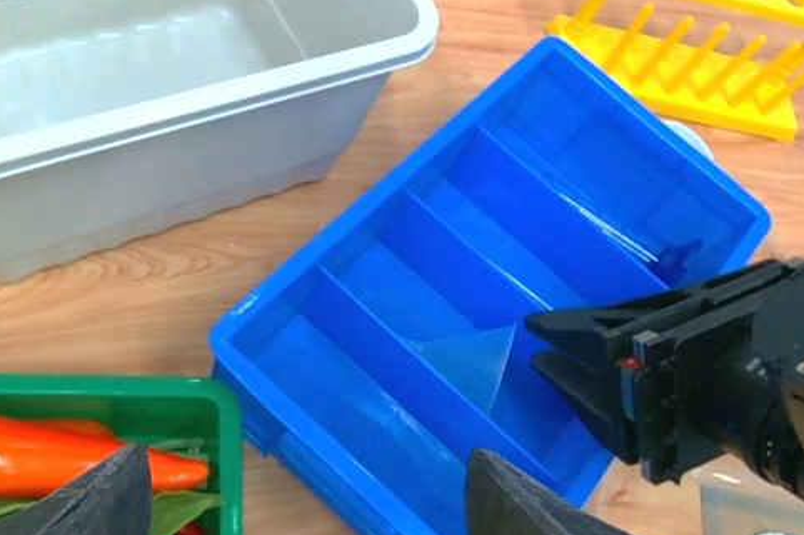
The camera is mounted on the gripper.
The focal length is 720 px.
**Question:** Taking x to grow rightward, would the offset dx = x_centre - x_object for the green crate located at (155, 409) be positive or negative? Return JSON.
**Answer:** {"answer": "positive"}

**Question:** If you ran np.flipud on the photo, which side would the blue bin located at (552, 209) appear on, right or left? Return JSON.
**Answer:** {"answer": "right"}

